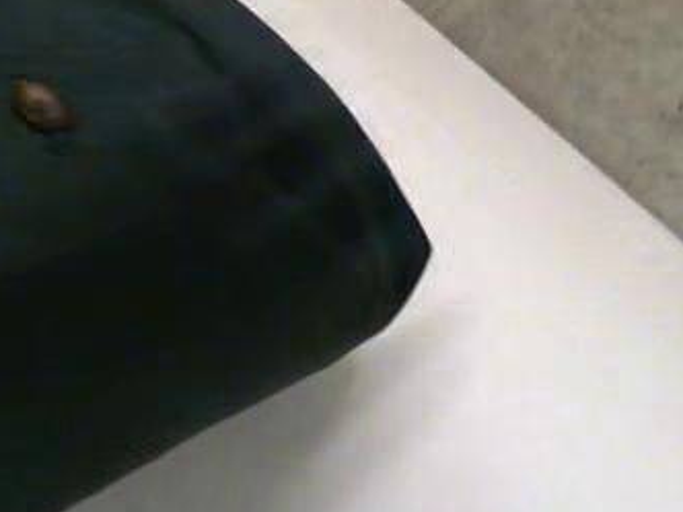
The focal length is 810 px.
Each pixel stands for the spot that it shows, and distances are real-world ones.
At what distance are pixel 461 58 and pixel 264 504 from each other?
19.44 inches

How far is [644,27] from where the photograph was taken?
602 mm

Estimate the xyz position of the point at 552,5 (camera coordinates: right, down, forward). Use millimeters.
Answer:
(166, -197, 631)

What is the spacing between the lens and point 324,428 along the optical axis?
268 mm

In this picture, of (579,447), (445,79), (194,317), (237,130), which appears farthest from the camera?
(445,79)

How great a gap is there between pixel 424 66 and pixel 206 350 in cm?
42.7

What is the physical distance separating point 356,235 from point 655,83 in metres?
0.45

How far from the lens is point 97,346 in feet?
0.60

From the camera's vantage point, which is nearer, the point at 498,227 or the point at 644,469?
the point at 644,469

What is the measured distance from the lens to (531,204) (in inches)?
19.73

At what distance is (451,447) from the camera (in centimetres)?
29.7

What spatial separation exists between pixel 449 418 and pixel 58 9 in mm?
196

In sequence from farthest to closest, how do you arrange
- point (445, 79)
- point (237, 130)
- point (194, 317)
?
point (445, 79) → point (237, 130) → point (194, 317)

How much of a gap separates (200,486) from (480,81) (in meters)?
0.48

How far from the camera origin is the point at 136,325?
18.7 centimetres

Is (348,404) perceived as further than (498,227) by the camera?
No

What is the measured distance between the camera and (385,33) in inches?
23.25

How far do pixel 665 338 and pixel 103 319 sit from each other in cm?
37.0

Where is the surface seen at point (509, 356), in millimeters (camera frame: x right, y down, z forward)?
(71, 42, 360)

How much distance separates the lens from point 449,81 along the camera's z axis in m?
0.59

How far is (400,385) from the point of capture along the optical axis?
304 millimetres

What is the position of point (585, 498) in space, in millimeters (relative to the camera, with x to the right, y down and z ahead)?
(90, 89, 319)

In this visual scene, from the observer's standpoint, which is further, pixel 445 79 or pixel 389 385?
pixel 445 79
